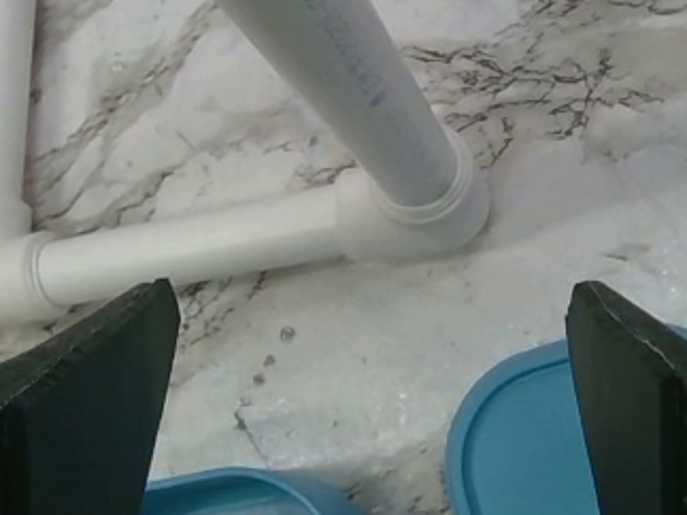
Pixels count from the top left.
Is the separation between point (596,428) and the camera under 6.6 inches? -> yes
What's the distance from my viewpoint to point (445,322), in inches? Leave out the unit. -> 11.4
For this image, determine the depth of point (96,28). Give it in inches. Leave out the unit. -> 14.7
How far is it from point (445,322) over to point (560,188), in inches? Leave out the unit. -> 2.4
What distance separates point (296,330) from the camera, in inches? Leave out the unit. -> 12.1
